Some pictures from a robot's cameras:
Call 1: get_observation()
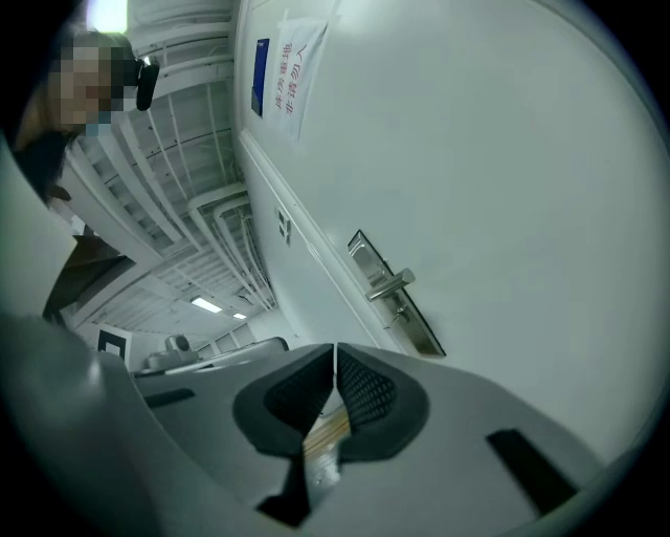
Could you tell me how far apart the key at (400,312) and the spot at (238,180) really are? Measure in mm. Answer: 1516 mm
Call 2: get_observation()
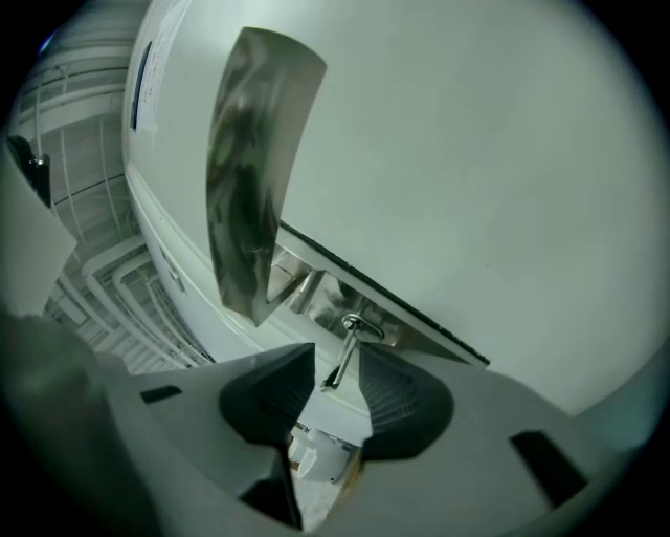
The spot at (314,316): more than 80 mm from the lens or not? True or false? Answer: True
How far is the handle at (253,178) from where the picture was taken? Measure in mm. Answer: 39 mm
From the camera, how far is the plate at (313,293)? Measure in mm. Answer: 126 mm
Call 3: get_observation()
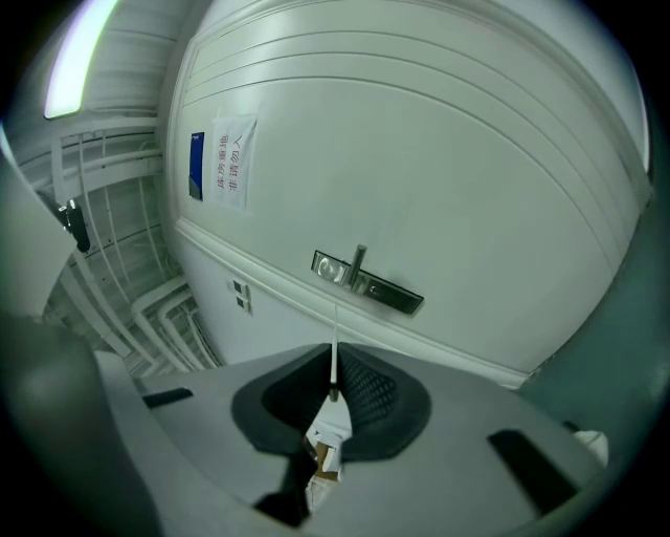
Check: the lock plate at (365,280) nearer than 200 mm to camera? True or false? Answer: False
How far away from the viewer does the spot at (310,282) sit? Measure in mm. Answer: 514 mm
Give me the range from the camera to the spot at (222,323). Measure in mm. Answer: 1050 mm
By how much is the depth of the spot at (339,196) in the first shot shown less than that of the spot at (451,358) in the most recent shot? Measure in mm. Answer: 111 mm
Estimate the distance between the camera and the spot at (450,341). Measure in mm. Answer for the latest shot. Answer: 427 mm
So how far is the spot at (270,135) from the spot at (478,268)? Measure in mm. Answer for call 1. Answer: 679 mm
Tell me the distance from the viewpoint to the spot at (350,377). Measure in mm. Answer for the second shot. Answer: 199 mm
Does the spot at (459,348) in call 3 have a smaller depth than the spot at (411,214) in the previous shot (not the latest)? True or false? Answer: False
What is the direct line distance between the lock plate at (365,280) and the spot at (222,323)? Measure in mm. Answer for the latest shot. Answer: 1223 mm
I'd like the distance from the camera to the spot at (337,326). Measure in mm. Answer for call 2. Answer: 140 mm
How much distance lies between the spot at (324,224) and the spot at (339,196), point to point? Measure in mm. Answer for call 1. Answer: 121 mm
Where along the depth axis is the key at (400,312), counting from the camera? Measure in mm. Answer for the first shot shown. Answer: 323 mm
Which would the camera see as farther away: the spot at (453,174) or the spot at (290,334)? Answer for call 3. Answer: The spot at (290,334)
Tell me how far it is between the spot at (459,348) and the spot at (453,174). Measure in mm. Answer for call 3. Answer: 536 mm
